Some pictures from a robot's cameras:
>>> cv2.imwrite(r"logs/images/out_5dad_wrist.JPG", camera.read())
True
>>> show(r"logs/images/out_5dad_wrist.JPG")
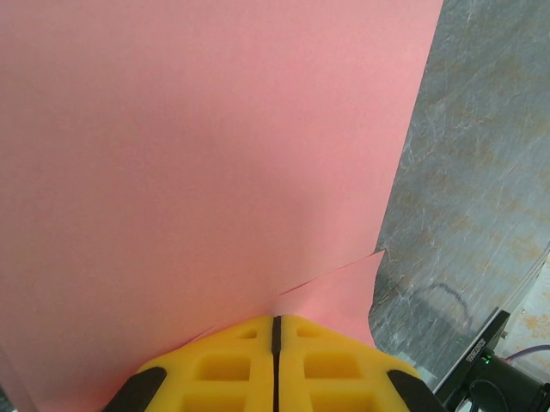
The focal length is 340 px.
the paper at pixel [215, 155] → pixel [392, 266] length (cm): 10
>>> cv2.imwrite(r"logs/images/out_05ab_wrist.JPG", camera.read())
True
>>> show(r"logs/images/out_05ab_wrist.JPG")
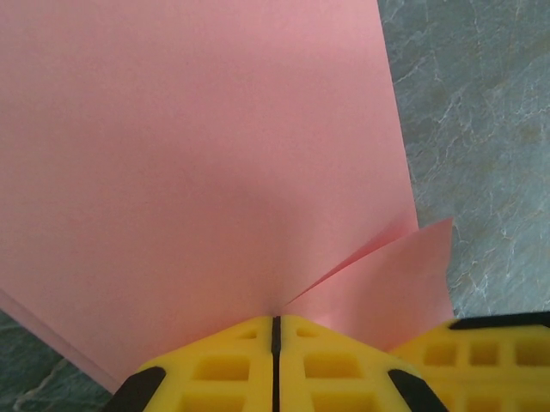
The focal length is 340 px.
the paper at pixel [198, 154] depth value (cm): 7
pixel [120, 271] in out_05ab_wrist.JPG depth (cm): 7
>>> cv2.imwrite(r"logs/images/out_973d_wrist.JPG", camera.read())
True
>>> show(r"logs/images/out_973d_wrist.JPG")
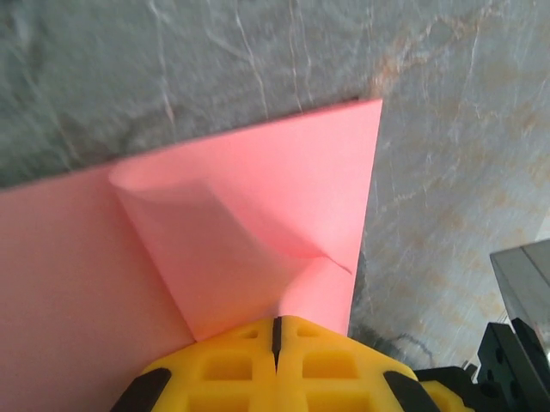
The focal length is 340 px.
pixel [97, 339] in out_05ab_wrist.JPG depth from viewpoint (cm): 7
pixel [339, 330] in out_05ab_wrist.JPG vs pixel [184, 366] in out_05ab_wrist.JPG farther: pixel [339, 330] in out_05ab_wrist.JPG
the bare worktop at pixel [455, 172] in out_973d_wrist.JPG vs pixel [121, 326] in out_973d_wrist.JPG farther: bare worktop at pixel [455, 172] in out_973d_wrist.JPG
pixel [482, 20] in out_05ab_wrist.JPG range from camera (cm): 11
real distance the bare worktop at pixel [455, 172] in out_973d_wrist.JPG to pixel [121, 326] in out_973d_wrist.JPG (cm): 16
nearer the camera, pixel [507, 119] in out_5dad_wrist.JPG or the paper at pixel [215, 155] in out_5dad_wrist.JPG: paper at pixel [215, 155] in out_5dad_wrist.JPG
